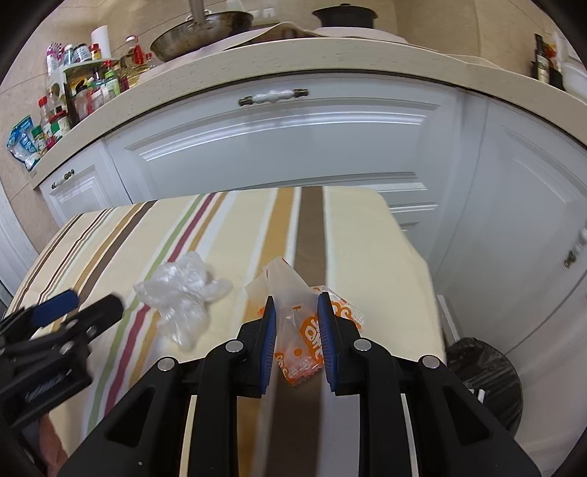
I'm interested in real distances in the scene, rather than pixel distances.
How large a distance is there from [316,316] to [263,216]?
0.163 metres

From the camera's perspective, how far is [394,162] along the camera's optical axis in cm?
44.0

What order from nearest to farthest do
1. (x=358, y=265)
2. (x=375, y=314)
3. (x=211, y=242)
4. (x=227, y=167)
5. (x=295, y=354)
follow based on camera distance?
(x=295, y=354) < (x=375, y=314) < (x=358, y=265) < (x=211, y=242) < (x=227, y=167)

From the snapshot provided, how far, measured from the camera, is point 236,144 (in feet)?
1.311

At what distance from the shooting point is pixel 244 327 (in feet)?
0.305

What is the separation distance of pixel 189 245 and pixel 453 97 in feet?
1.841

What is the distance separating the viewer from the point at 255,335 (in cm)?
8.8

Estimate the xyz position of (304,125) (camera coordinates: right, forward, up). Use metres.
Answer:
(0.019, 0.385, 0.209)

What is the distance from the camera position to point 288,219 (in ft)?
0.826

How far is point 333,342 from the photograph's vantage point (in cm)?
8.2

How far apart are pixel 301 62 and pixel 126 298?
41.2 cm

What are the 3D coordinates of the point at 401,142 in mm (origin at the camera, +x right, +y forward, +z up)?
(226, 406, 203)

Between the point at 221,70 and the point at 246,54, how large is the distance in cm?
4.8

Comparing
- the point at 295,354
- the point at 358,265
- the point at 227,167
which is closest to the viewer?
the point at 295,354

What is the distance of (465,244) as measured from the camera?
1.495 ft

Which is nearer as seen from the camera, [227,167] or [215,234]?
[215,234]

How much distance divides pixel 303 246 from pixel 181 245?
142mm

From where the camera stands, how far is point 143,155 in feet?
1.274

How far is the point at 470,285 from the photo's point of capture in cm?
43.8

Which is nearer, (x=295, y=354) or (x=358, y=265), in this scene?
(x=295, y=354)

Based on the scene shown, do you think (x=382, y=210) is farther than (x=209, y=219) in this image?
No

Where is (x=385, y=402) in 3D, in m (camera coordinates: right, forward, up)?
(0.026, 0.048, -0.046)

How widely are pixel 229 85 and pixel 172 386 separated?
41.5 centimetres
